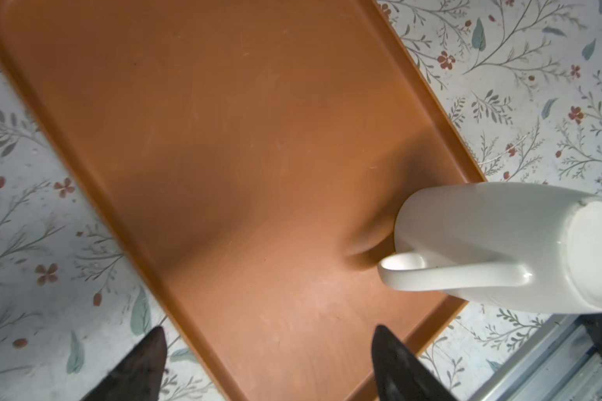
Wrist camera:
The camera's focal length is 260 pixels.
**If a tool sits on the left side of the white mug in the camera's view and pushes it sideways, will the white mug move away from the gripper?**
Yes.

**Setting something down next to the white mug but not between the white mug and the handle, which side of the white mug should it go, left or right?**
Right.

